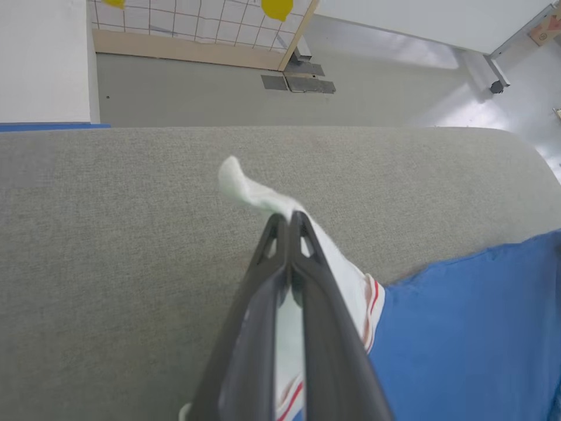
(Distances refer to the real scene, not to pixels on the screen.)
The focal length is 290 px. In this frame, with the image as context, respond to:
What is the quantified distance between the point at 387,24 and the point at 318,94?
0.453 m

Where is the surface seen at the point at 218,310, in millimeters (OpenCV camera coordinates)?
(-42, 67, 192)

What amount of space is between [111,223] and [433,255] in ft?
0.958

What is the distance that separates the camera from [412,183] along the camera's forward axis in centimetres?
33.0

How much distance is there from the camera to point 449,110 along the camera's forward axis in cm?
116.9

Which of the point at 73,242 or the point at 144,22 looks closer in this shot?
the point at 73,242

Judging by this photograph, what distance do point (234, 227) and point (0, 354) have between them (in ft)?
0.493

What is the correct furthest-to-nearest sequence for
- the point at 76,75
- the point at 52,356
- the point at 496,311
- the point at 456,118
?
the point at 456,118 → the point at 76,75 → the point at 496,311 → the point at 52,356

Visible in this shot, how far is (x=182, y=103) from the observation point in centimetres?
67.4

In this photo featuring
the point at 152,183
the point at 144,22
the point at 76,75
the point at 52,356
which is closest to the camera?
the point at 52,356

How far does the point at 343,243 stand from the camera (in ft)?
0.832

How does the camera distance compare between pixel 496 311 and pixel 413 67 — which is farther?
pixel 413 67

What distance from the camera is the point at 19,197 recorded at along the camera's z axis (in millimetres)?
175

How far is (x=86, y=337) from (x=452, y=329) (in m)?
0.289

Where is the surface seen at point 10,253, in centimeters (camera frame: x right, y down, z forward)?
(-16.0, 2.6, 16.1)

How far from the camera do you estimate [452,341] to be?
0.837 ft

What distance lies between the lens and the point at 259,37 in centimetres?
69.7

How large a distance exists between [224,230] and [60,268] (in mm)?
105

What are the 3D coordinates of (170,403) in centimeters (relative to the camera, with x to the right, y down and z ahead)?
(-6.3, 11.1, 16.3)

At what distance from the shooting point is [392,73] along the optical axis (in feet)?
3.609

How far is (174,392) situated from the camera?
0.166m

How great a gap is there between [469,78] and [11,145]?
1.723 metres

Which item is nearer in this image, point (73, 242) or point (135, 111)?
point (73, 242)
